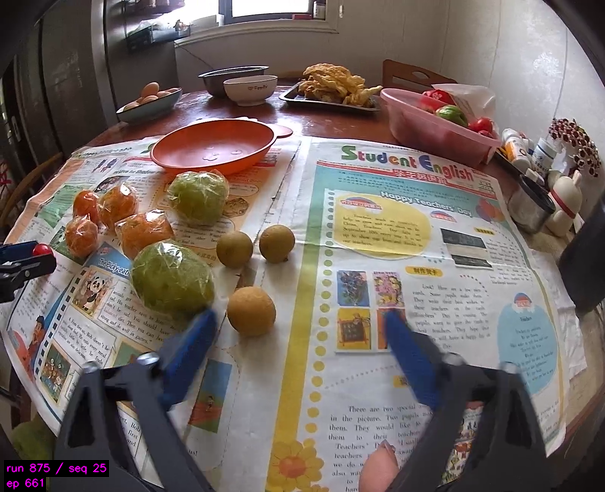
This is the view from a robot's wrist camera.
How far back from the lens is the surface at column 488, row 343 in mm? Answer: 111 mm
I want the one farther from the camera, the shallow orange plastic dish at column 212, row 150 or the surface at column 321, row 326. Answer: The shallow orange plastic dish at column 212, row 150
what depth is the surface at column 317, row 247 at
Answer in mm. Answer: 163 mm
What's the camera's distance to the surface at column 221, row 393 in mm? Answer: 98 mm
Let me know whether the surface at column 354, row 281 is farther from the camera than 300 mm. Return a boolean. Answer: False
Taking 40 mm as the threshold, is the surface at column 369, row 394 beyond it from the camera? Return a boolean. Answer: True
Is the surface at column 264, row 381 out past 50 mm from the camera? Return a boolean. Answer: True
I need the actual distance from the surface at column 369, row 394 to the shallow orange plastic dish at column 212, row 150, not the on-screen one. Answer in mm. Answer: 292 mm
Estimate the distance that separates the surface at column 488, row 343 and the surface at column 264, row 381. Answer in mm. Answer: 149 mm
